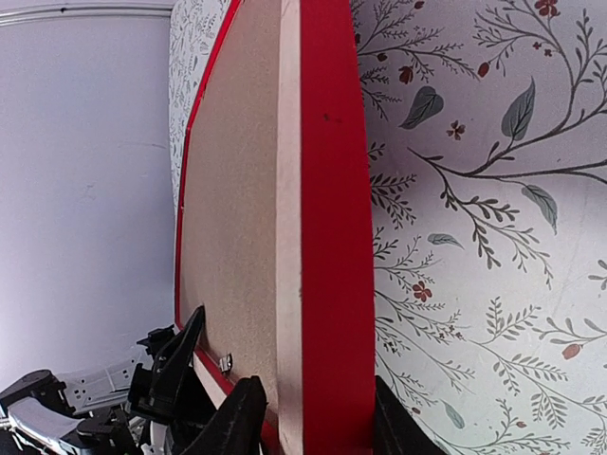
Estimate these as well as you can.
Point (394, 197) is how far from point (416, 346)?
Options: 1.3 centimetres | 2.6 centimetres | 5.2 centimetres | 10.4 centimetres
10.4 centimetres
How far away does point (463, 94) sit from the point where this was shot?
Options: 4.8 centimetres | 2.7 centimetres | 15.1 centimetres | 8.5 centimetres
15.1 centimetres
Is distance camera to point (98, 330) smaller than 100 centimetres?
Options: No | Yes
Yes
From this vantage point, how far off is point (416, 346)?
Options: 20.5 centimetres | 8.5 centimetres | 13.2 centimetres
20.5 centimetres
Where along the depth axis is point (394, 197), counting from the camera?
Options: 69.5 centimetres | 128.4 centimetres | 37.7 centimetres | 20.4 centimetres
20.4 centimetres
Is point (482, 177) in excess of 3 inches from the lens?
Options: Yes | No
Yes
